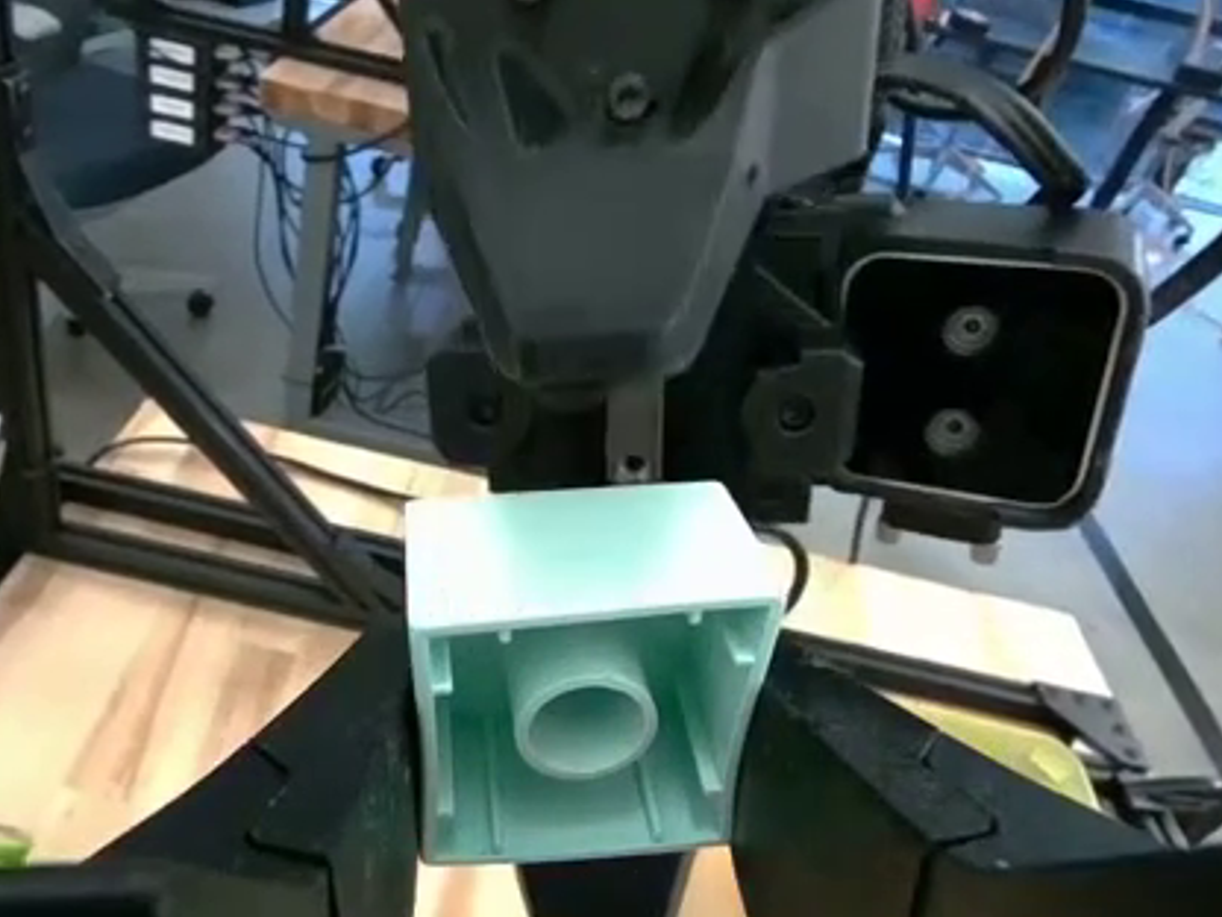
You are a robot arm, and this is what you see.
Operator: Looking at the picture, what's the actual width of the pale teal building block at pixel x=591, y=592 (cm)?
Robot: ~3.2 centimetres.
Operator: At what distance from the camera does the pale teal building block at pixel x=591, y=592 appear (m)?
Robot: ~0.081 metres.
